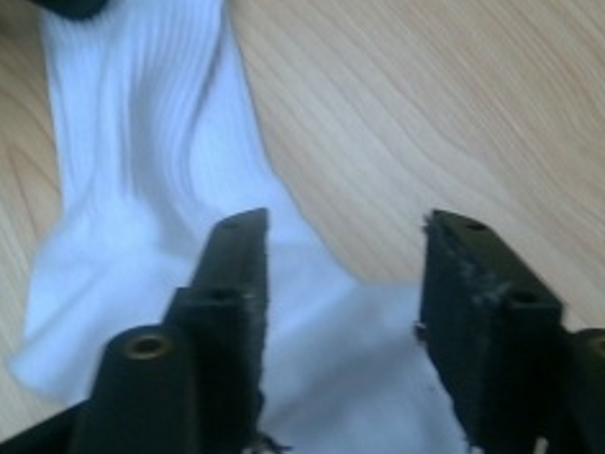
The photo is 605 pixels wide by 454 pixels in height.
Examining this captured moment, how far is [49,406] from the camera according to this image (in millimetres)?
166

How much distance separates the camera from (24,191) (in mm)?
191

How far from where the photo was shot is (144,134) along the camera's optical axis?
19.2 cm

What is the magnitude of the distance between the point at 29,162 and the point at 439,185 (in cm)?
14.4

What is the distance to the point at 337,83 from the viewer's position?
0.208 metres

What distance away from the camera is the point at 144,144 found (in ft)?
0.626

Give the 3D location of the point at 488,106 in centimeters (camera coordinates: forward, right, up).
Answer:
(20.4, 6.7, 4.4)

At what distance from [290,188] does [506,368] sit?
12.7 cm

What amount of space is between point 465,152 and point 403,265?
4.8 cm

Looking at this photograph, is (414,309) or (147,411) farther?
(414,309)

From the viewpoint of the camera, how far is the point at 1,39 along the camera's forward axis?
0.703 feet

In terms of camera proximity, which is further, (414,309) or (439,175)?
(439,175)

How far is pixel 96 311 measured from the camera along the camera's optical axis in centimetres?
16.5

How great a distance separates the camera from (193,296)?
0.076 metres

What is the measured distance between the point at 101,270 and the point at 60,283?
0.047ft

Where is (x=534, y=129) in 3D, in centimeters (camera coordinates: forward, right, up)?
(20.1, 8.3, 3.5)

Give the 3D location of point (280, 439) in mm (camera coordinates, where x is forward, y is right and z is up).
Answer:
(158, -6, -61)

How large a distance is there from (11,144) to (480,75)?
0.173 meters

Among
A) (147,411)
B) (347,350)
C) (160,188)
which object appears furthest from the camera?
(160,188)

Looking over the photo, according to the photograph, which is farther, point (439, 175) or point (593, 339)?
point (439, 175)

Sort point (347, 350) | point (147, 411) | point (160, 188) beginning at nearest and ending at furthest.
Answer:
1. point (147, 411)
2. point (347, 350)
3. point (160, 188)

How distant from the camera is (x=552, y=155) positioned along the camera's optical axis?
197 mm

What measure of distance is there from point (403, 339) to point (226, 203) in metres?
0.072
